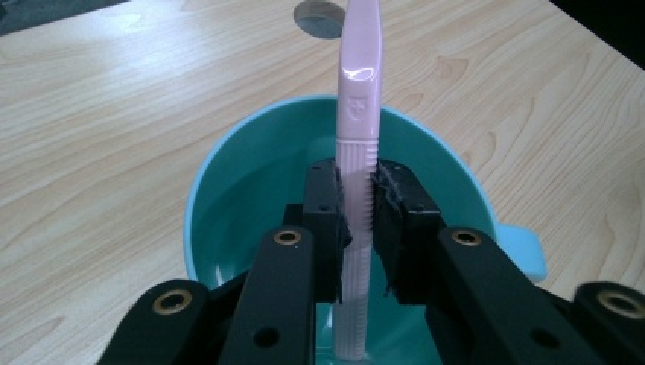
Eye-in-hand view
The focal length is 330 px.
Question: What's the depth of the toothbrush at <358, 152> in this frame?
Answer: approx. 9.2 centimeters

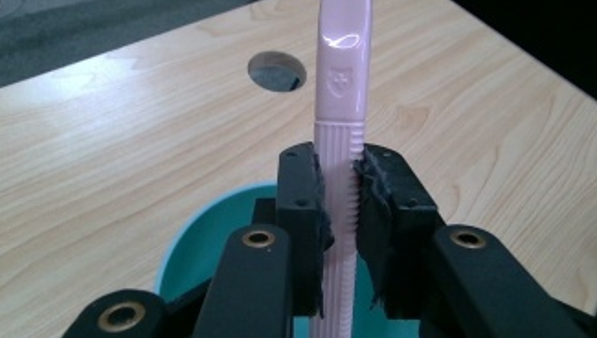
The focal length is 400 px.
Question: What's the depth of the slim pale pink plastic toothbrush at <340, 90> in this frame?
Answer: approx. 9.2 centimeters

